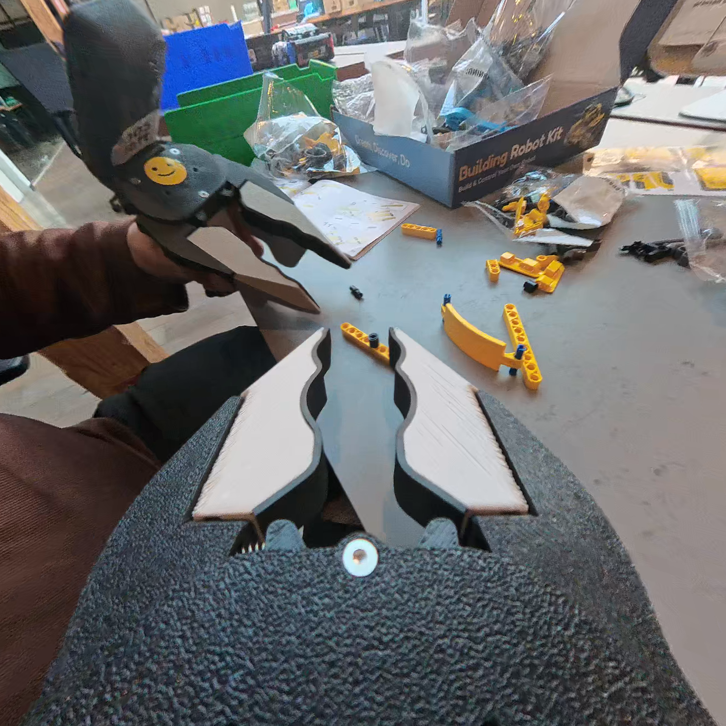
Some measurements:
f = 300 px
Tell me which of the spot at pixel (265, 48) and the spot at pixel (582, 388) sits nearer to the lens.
the spot at pixel (582, 388)

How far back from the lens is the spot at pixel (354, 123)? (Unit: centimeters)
44.5 centimetres

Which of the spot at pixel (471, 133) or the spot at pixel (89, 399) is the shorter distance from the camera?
the spot at pixel (471, 133)

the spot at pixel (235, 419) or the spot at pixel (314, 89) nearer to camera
the spot at pixel (235, 419)

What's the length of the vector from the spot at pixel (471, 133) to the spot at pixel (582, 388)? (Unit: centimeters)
28.4 centimetres

